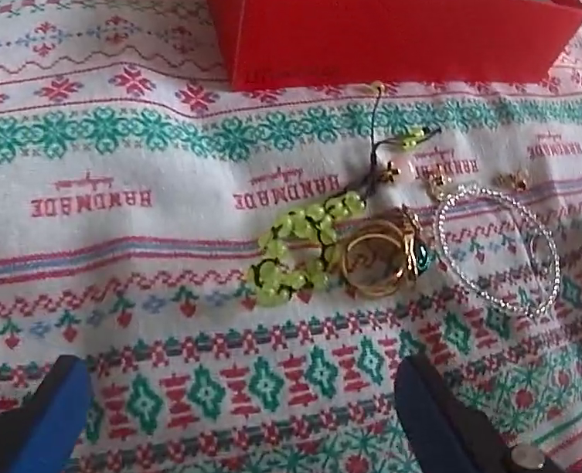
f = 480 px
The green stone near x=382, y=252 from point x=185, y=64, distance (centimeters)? roughly 10.8 cm
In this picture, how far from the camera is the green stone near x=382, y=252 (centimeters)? roughly 16.3 cm
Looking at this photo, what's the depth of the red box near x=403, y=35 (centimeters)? roughly 17.8 cm
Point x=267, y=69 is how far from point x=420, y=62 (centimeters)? roughly 7.1 cm
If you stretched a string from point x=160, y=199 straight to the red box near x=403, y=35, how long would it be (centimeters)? roughly 11.7 cm
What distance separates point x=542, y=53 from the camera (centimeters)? roughly 20.8 cm
